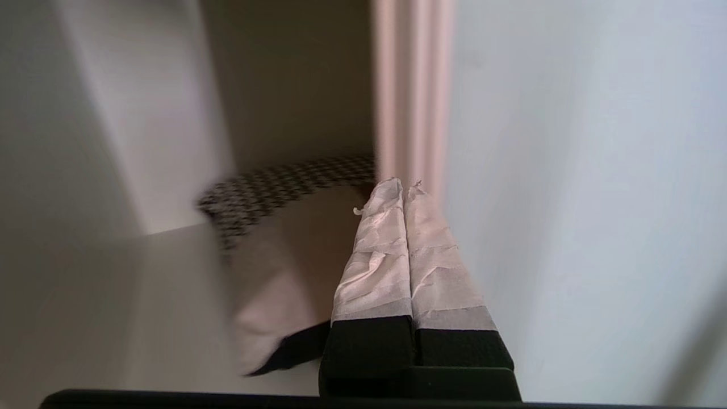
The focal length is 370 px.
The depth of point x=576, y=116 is 21.9 cm.
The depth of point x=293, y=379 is 40.2 cm.
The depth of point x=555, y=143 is 22.4 cm.
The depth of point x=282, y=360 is 39.6 cm.
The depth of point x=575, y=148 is 22.7 cm.
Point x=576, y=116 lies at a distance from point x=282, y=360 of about 35.4 cm.
